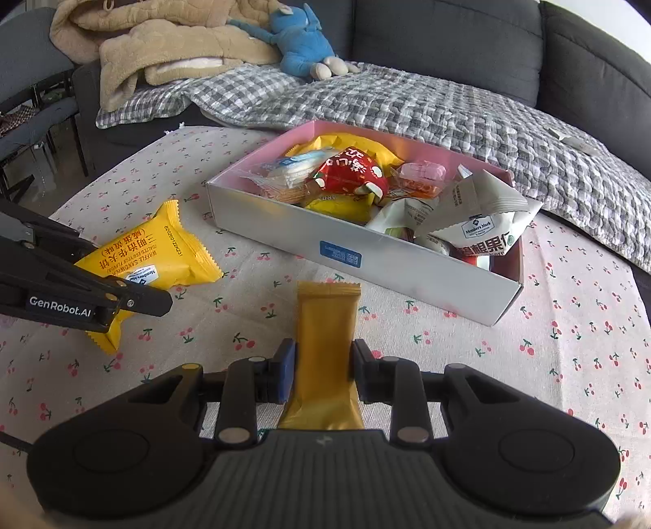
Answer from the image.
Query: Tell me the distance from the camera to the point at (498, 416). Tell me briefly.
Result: Roughly 5.6 cm from the viewpoint.
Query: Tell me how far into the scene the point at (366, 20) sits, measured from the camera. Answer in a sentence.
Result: I'd say 63.8 cm.
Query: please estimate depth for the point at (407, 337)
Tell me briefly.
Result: Depth: 19.0 cm.
